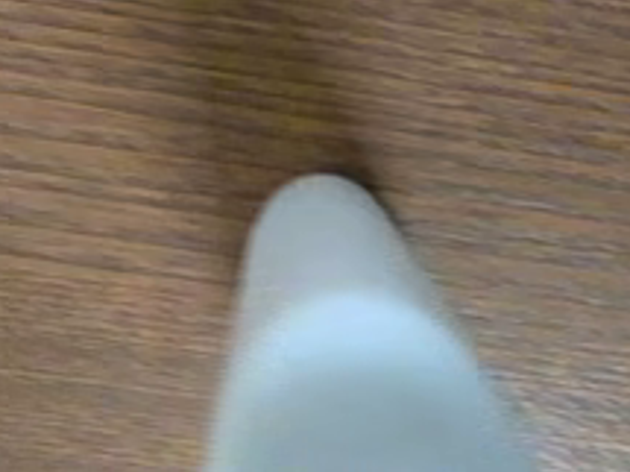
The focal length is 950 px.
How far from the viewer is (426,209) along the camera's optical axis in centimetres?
16.9

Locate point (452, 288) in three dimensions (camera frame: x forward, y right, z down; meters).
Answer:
(0.172, 0.025, 0.009)

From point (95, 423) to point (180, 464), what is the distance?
0.017 metres

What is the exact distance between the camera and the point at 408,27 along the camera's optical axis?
0.164 m

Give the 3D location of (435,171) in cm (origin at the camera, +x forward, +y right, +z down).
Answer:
(16.8, 2.1, -1.1)

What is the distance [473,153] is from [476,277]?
22 millimetres

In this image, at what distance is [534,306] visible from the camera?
0.173 metres

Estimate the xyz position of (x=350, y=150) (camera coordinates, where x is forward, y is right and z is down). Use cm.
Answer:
(16.7, 0.6, -1.5)

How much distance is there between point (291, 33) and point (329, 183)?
26mm

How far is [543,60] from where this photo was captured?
16.6 centimetres

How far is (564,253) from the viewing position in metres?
0.172

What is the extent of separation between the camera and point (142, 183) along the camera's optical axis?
16.7cm

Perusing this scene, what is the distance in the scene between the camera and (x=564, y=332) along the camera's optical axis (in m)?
0.174

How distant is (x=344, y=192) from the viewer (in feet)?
0.542

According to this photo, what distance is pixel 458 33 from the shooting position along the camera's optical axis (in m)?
0.164
